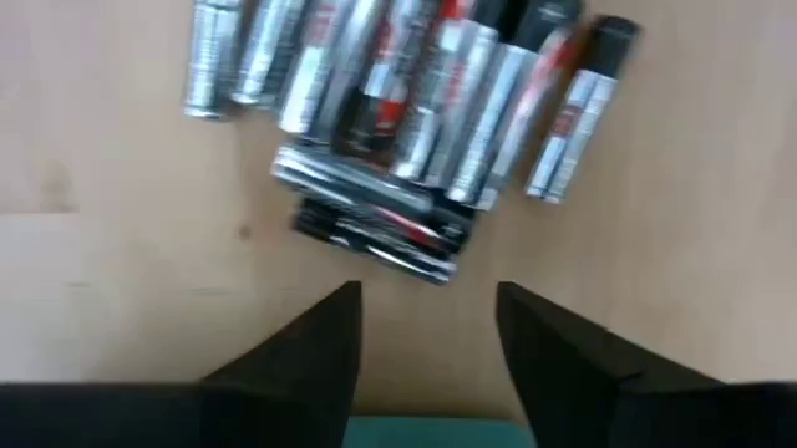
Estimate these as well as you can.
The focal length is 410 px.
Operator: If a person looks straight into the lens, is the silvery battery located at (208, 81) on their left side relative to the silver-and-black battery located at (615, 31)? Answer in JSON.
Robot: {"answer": "no"}
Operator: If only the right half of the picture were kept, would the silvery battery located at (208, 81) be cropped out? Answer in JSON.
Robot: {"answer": "yes"}
